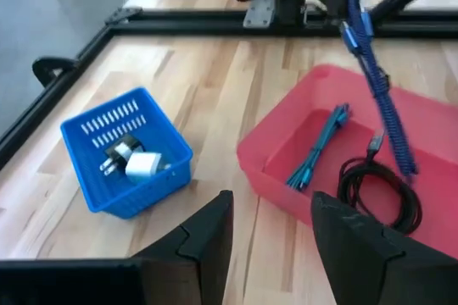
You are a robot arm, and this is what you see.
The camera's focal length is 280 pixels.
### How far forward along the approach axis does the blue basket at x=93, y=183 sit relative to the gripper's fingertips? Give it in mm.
177 mm

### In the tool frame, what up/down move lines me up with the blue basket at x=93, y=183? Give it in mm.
down: 78 mm

